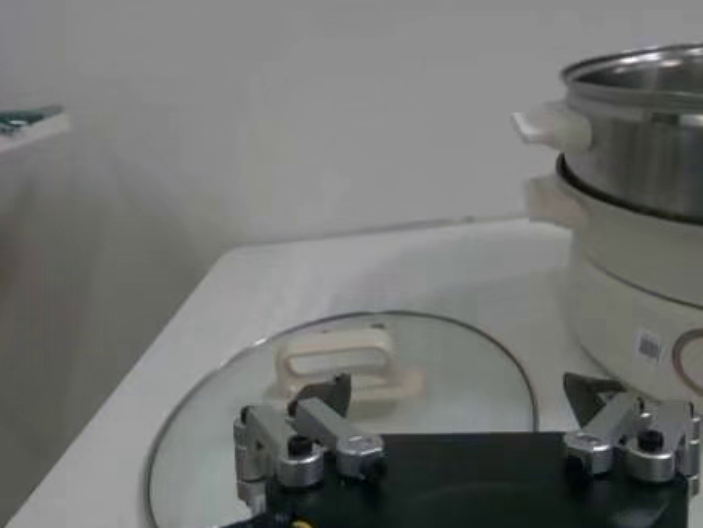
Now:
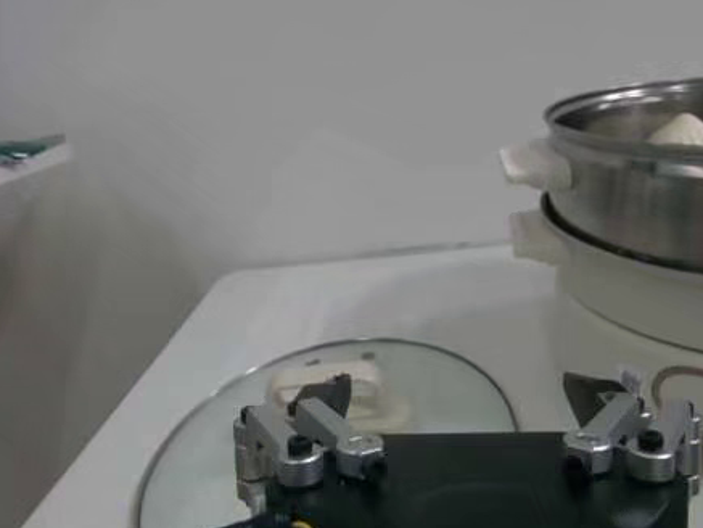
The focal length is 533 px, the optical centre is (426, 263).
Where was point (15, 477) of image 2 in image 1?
[22, 456]
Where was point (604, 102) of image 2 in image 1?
[621, 65]
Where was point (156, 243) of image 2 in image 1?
[160, 219]
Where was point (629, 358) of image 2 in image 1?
[649, 322]
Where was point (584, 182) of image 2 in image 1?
[604, 140]
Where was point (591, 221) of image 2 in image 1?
[610, 180]
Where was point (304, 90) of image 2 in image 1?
[309, 61]
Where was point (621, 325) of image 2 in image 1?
[641, 288]
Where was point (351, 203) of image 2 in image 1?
[357, 177]
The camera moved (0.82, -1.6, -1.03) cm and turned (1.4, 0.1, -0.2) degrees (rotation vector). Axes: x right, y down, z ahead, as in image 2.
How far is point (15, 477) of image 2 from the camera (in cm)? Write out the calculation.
Same point in image 1: (22, 456)
Lens distortion: small
Without the rotation = (22, 456) rotated by (-1.4, -0.1, 0.2) degrees = (16, 470)
Disparity in y = 470 − 477 = -7 px, too small to triangulate
Depth by eye ≈ 91.5 cm
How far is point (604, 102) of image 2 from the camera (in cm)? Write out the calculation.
Same point in image 1: (621, 65)
Lens distortion: small
Without the rotation = (621, 65) rotated by (-1.4, -0.1, 0.2) degrees = (619, 80)
Disparity in y = 80 − 102 = -22 px
Pixels from centre = 80 − 263 = -183 px
Depth = (focal length × move down − pixels from centre × move ahead) / disparity = (533 × (-1.6) − (-183) × (-1.03)) / (-22) = (-852.8 − 188.49) / (-22) = -1041.29 / (-22) = 47.3 cm
